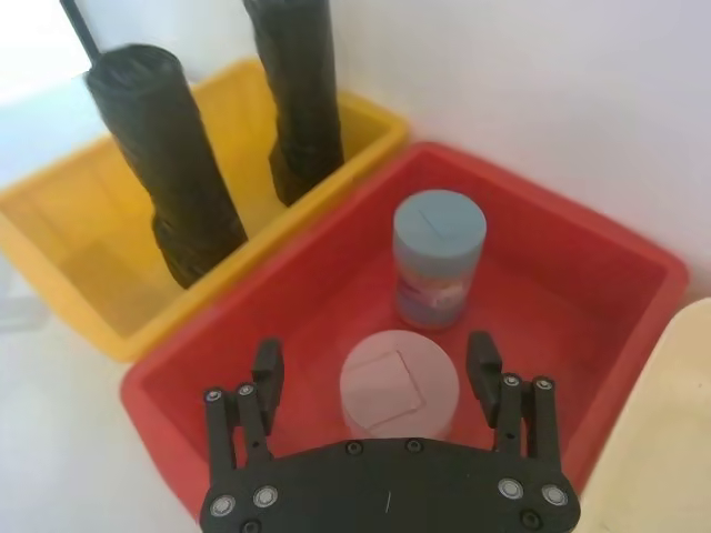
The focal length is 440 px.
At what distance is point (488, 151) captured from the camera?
11.11 inches

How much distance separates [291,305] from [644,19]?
0.222m

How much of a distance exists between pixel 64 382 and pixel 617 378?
315 mm

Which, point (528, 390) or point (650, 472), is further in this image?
point (650, 472)

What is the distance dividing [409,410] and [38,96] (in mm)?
577

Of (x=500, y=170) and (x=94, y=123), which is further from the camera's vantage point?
(x=94, y=123)

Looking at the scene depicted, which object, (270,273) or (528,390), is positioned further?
(270,273)

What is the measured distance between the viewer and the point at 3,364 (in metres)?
0.290

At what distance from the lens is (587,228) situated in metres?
0.241

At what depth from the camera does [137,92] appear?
0.605 feet

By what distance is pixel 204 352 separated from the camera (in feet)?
0.724

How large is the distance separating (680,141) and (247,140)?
312 mm

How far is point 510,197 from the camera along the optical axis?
0.263m

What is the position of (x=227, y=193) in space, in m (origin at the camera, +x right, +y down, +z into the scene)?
(-0.077, -0.043, 0.258)

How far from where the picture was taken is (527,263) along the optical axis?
285mm

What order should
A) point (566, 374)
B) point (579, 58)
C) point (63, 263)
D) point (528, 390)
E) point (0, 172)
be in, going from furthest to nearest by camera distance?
point (0, 172) > point (63, 263) > point (566, 374) > point (579, 58) > point (528, 390)

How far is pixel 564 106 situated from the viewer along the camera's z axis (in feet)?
0.771

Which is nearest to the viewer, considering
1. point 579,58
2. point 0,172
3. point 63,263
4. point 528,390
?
point 528,390

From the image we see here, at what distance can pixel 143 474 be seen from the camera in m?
0.239

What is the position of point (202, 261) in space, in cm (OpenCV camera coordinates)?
(-9.6, -0.3, 26.9)

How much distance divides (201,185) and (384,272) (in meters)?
0.134

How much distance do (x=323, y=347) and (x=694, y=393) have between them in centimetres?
21.4

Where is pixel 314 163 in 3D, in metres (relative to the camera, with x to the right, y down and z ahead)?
(-0.030, -0.071, 0.302)
